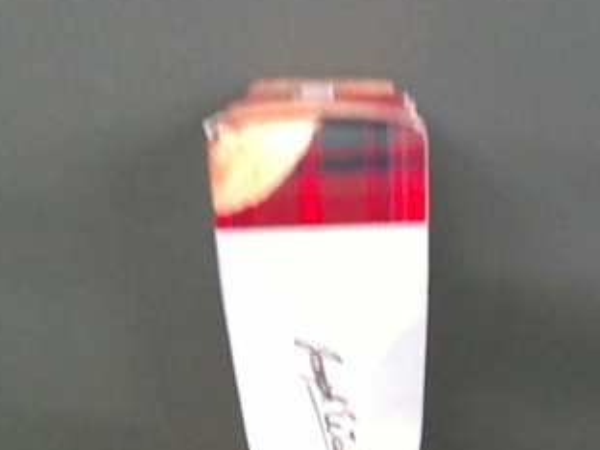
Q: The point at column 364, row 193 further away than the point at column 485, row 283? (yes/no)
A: No.
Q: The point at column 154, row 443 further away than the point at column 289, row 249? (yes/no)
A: Yes.
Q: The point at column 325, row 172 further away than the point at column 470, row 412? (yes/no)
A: No.
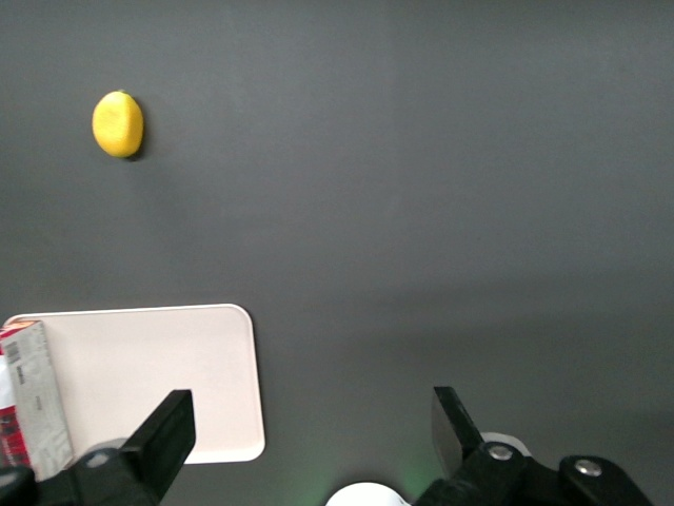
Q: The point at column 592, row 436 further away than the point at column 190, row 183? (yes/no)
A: Yes.
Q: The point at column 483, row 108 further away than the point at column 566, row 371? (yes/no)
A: No.
